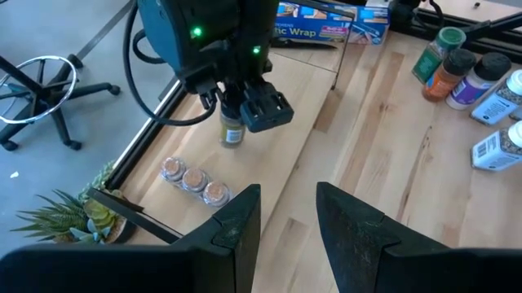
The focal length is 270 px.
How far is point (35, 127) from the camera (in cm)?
154.9
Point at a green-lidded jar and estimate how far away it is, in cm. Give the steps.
Pixel: (450, 40)
Edge pixels: (428, 44), (443, 58)
Span in the image = √((443 - 428)² + (58 - 44)²) = 21 px
True span ≈ 4.0 cm
Distance = focal length · true span / span in the image = 270 · 4.0 / 21 = 51.4 cm
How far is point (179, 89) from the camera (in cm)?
58.8
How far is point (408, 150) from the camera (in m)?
0.500
